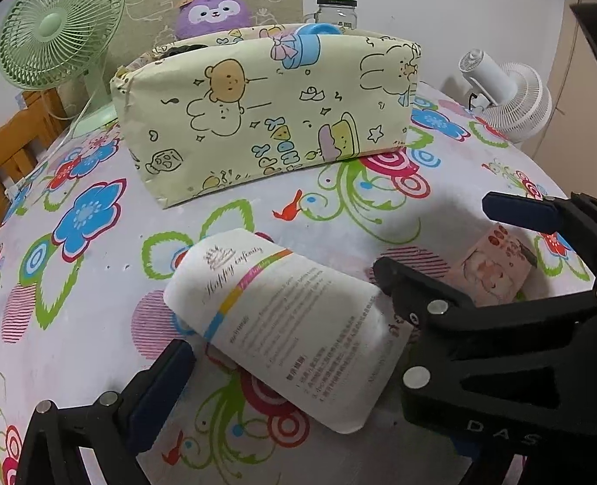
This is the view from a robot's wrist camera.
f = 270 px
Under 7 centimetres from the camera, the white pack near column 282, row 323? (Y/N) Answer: N
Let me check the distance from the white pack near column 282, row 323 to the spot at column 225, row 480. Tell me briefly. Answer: Roughly 7 centimetres.
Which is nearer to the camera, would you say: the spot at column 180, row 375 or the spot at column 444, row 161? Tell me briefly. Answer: The spot at column 180, row 375 is in front.
